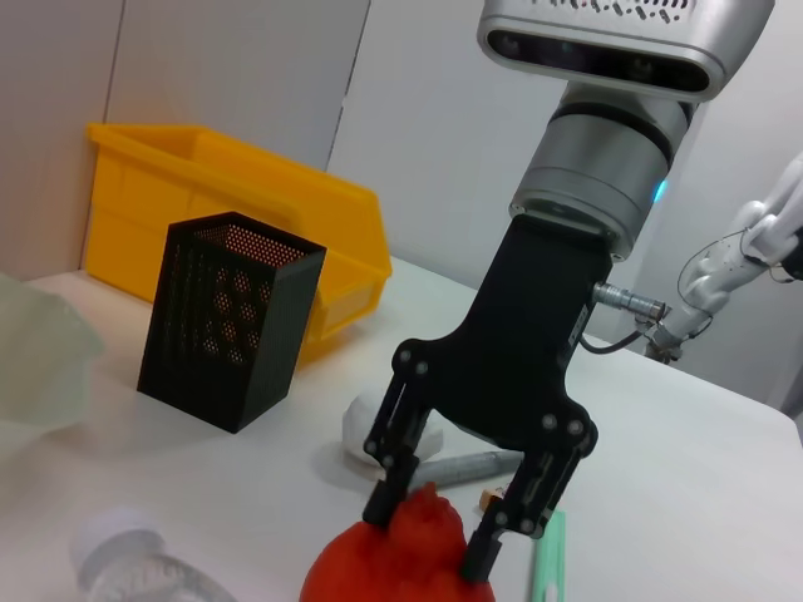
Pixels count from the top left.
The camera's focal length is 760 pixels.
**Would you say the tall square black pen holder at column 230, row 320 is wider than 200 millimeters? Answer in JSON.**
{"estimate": false}

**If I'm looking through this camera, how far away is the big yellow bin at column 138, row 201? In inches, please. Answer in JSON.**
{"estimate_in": 23.0}

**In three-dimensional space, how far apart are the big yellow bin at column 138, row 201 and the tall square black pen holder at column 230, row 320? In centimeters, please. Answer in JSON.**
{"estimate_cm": 18.8}

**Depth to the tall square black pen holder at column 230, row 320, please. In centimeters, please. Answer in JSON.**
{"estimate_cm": 44.9}

